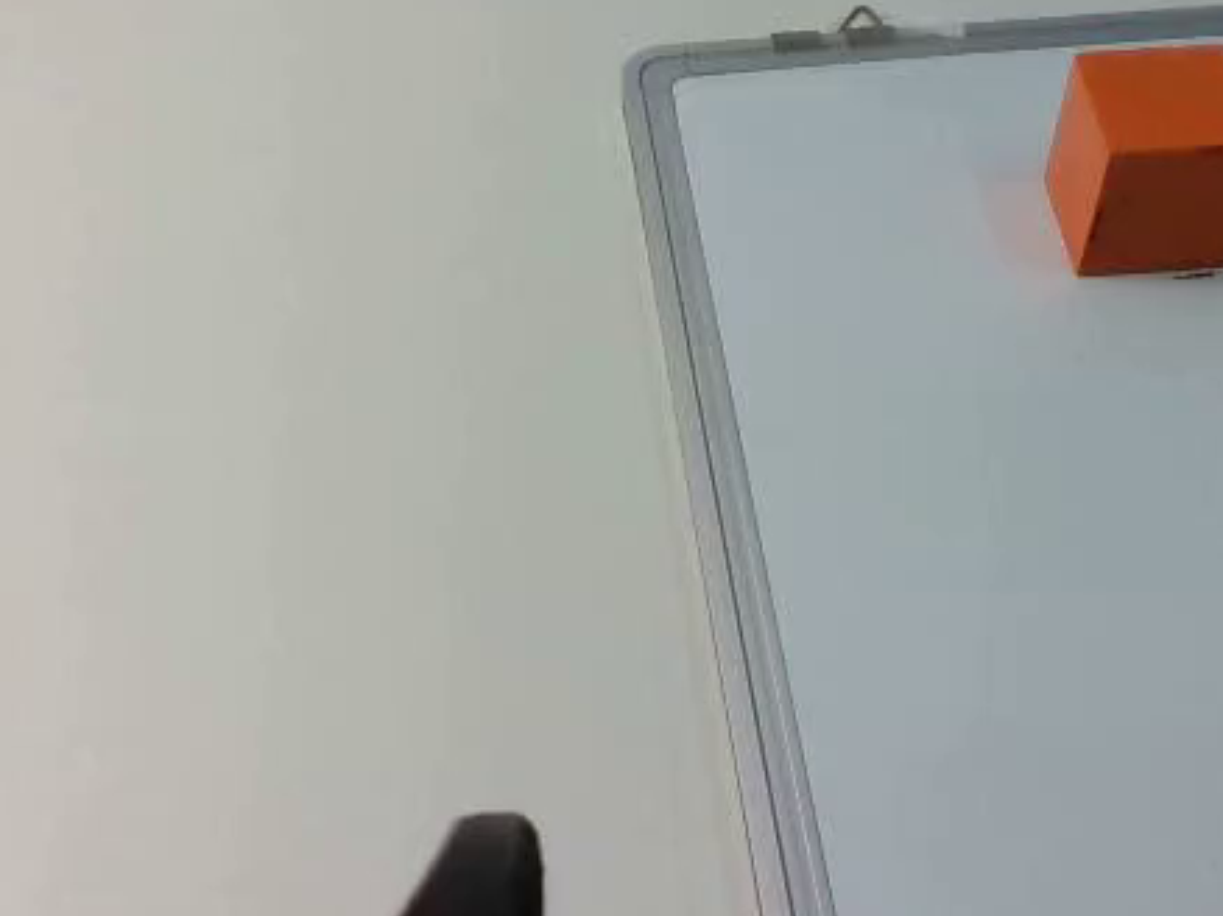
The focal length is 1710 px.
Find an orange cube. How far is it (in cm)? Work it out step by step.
Pixel: (1162, 135)
Edge pixels: (1154, 48), (1165, 268)
Span in pixels = √((1165 − 1154)² + (268 − 48)²) = 220 px
Real span ≈ 6.7 cm
Depth = focal length × real span ÷ span in pixels = 1710 × 6.7 ÷ 220 = 52.1 cm
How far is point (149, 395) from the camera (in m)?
0.517
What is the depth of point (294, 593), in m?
0.468
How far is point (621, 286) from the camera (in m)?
0.548
